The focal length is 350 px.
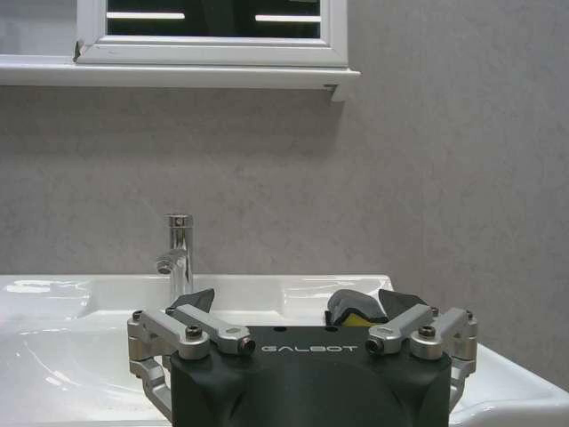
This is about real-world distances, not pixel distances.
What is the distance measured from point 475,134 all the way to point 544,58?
0.744 ft

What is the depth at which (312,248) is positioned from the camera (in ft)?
2.352

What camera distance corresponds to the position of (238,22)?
0.639 metres

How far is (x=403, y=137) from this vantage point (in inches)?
28.62

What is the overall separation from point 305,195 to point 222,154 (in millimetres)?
190

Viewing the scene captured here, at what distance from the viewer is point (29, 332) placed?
1.826ft

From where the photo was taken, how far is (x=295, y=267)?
2.345 feet

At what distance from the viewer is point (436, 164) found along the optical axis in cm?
72.8

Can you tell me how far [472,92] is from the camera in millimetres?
733

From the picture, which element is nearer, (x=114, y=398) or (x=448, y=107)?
(x=114, y=398)

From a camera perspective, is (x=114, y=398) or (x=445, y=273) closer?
(x=114, y=398)

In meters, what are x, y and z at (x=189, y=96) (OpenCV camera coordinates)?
(-0.186, -0.247, 0.714)

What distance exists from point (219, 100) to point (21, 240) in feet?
1.615

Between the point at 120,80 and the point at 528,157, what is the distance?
2.747 feet

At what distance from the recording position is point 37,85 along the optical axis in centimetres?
70.1

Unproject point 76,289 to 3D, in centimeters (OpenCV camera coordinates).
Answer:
(-39.4, 14.3, 66.9)

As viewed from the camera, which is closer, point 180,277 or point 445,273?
point 180,277
